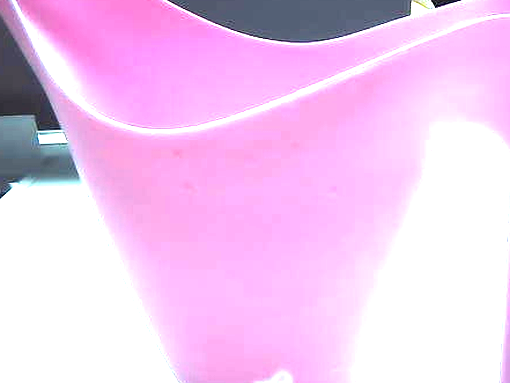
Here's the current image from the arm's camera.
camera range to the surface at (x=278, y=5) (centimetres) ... 57
